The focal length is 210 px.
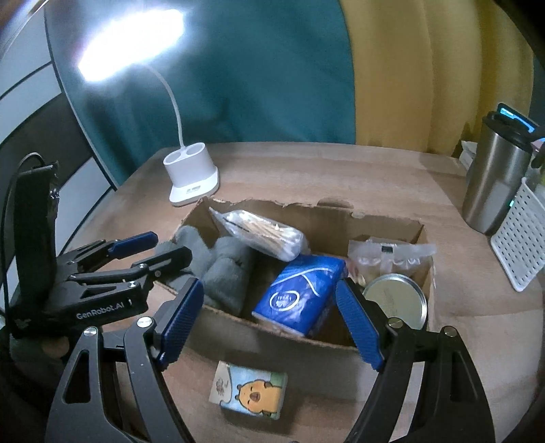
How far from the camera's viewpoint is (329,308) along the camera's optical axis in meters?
0.150

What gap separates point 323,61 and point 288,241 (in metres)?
0.331

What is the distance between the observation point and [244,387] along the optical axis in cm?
13.5

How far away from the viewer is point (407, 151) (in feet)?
1.165

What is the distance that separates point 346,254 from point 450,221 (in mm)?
181

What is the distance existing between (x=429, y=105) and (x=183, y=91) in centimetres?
53.9

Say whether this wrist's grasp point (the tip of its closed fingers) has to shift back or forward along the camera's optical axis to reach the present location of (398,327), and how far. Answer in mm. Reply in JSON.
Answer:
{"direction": "back", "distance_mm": 65}

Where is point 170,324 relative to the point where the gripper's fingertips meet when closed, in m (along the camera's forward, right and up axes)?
(-0.059, -0.042, -0.005)

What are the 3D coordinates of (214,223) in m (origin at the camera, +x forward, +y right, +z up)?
(0.276, -0.078, -0.002)

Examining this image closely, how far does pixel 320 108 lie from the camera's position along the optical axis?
0.368 metres

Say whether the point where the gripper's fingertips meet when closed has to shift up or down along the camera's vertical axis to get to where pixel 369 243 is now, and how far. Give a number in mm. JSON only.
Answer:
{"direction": "up", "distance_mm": 20}

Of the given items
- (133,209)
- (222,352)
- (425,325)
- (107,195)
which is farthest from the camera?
(107,195)

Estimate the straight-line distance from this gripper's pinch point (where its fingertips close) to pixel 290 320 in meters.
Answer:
0.039

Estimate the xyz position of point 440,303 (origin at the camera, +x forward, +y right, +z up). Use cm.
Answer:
(15.9, 18.4, -8.9)

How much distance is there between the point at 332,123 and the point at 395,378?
1.435ft

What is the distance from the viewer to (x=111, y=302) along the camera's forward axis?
8.5 cm

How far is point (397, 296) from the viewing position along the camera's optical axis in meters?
0.125

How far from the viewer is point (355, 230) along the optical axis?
7.74 inches

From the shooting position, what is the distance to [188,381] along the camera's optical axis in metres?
0.160

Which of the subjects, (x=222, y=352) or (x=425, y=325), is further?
(x=222, y=352)

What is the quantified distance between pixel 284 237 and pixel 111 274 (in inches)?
5.61

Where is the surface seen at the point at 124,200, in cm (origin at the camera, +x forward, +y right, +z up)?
(43.8, -37.6, 5.6)

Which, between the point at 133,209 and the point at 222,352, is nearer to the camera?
the point at 222,352

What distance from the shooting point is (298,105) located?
376 mm

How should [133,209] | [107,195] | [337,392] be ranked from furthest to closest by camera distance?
1. [107,195]
2. [133,209]
3. [337,392]

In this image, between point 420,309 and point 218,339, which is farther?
point 218,339

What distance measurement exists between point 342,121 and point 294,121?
0.104 metres
